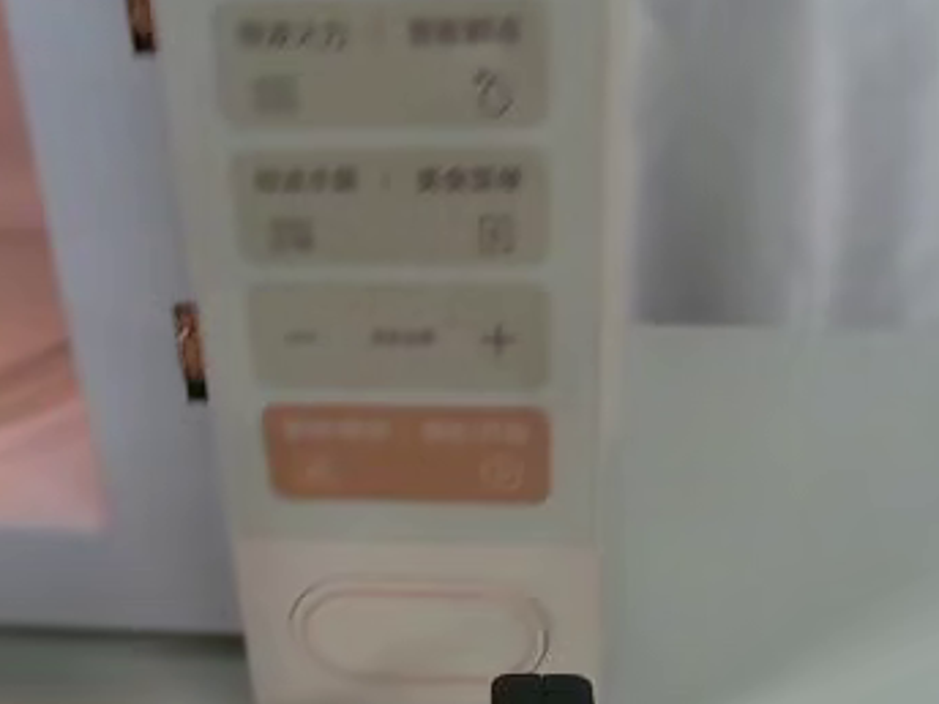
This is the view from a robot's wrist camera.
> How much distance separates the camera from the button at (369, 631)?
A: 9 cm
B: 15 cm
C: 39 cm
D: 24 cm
D
